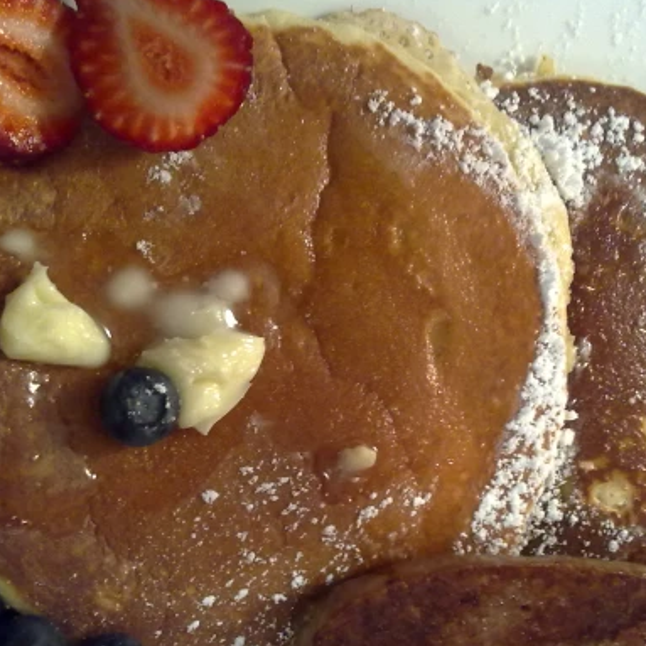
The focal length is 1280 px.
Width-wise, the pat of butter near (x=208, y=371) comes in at 0.02 metres.
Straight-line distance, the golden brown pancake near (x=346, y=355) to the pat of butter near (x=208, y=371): 0.03 metres.
